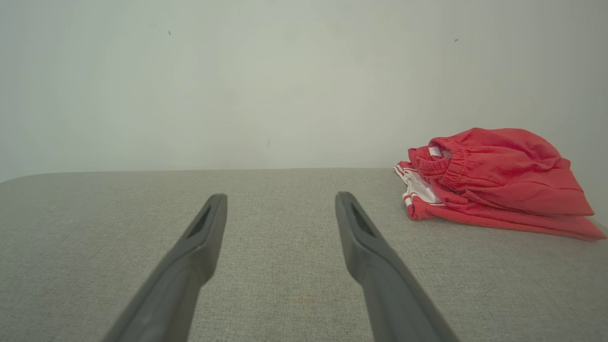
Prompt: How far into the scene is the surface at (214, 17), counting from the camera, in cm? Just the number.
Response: 56.2

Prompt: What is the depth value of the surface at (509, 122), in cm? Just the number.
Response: 60.0

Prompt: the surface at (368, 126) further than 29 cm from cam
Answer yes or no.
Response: Yes

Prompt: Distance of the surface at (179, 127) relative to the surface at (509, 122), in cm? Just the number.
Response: 74.4

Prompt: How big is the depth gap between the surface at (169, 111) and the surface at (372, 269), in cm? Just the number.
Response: 56.0

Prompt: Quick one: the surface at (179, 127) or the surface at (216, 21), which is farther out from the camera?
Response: surface at (179, 127)

